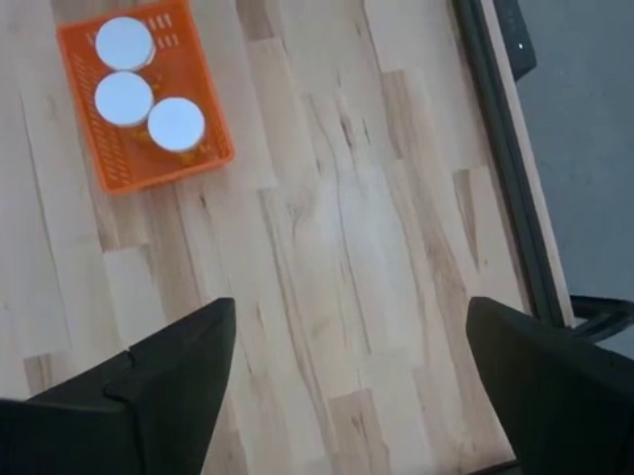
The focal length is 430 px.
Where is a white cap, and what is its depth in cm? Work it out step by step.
Position in the image: (176, 119)
Opposite edges: (148, 125), (204, 125)
Apparent span = 204 - 148 = 56 px
Actual span ~ 4.4 cm
Distance from the camera = focal length * actual span / apparent span = 430 * 4.4 / 56 = 33.8 cm
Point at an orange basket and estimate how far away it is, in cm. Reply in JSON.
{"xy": [135, 165], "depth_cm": 40.6}
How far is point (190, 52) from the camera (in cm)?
38.6
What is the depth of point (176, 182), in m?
0.413
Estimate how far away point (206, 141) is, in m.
0.404
